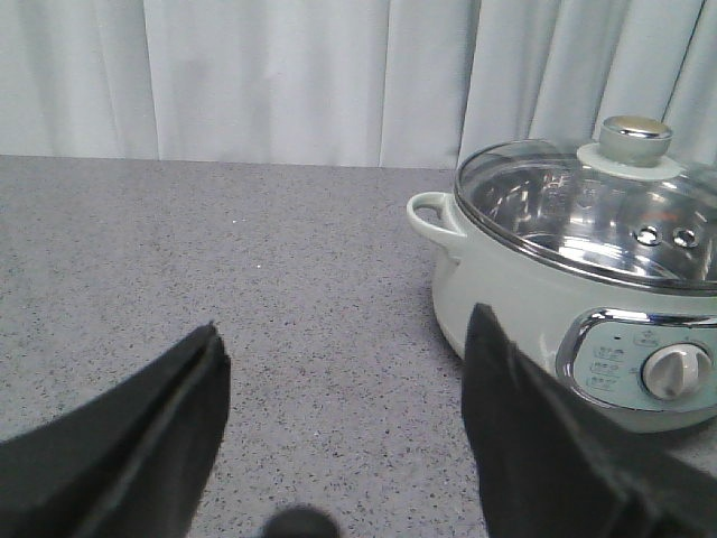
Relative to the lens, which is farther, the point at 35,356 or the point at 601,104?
the point at 601,104

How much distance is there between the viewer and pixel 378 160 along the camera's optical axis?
0.805m

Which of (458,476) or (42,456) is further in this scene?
(458,476)

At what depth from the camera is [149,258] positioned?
57.1cm

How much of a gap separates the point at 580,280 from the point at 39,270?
0.496 metres

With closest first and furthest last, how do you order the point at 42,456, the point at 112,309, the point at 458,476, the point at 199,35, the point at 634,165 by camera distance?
the point at 42,456
the point at 458,476
the point at 634,165
the point at 112,309
the point at 199,35

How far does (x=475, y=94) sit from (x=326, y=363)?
463 mm

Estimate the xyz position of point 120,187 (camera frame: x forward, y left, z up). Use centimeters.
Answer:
(71.4, 30.9, 7.3)

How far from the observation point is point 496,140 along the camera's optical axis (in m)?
0.795

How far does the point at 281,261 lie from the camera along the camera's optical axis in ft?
1.890

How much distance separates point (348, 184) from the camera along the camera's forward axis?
2.474 ft

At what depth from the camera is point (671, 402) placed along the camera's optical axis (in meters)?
0.339

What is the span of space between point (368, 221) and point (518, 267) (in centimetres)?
32.4

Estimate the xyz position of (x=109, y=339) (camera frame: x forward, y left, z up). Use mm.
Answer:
(461, 209, -79)

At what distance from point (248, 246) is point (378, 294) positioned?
162 millimetres

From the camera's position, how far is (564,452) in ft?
0.259

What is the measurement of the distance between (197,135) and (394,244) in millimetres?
344

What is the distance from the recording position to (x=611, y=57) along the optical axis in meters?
0.750

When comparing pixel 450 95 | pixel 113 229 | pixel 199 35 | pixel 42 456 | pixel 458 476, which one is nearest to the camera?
pixel 42 456

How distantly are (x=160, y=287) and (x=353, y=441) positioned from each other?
0.256 metres

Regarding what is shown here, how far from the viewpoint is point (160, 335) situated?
468 mm

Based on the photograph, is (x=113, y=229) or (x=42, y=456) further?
(x=113, y=229)

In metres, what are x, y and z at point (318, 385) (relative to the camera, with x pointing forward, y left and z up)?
(0.425, 0.032, -0.109)
